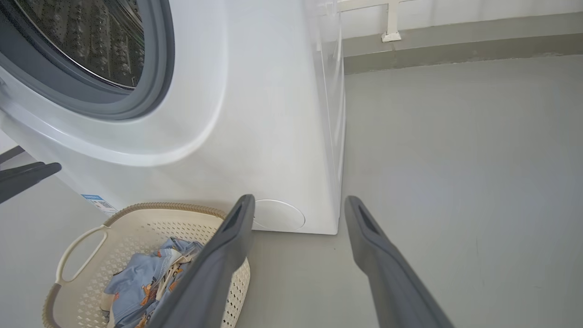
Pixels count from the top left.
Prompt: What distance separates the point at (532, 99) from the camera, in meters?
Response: 0.594 m

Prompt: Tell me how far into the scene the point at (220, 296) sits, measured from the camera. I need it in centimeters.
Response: 6.6 cm

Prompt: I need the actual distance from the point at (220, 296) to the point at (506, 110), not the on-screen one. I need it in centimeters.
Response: 80.5 cm

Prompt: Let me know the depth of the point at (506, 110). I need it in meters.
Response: 0.591 m

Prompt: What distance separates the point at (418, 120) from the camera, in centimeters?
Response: 63.9 cm

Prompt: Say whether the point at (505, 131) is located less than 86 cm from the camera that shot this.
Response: yes

